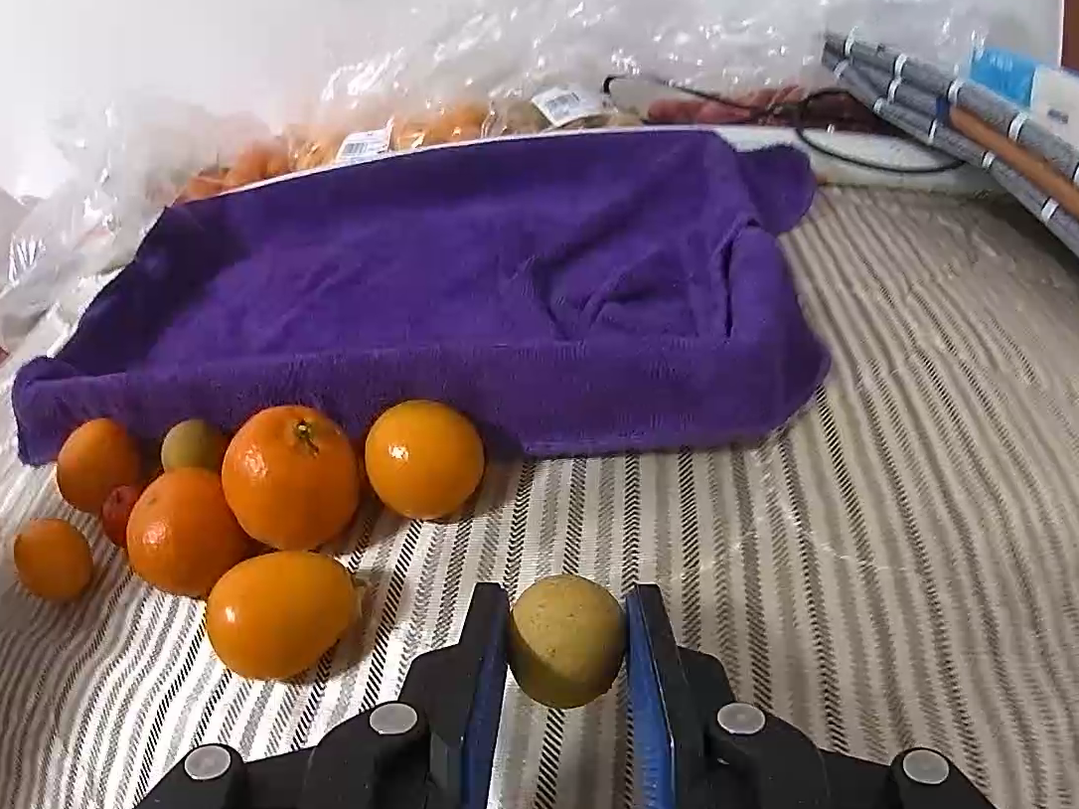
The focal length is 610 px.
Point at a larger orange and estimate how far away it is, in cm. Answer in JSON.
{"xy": [292, 481], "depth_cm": 15.5}
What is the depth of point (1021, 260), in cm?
24.4
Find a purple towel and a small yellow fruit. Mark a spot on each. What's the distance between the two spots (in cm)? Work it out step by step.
Purple towel: pixel (590, 292), depth ≈ 23.6 cm
Small yellow fruit: pixel (567, 624), depth ≈ 10.6 cm
Difference in the image plane ≈ 9.2 cm
Depth difference = 23.6 − 10.6 = 13.0 cm
Straight-line distance = √(difference in the image plane² + depth difference²) = √(9.2² + 13.0²) = 15.9 cm
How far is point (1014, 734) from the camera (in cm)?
10.3
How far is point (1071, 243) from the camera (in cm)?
20.8
